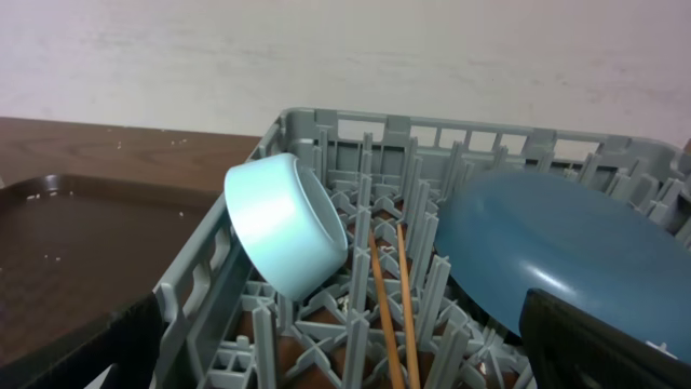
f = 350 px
Taken left-right from the claw, the light blue cup at pixel [284, 216] is located 1.5 inches left.
For the fingertips to be even with the light blue cup at pixel [284, 216], the arm must advance 5.2 inches.
The separation between the fingertips and the grey rack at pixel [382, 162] measures 15.7 inches.
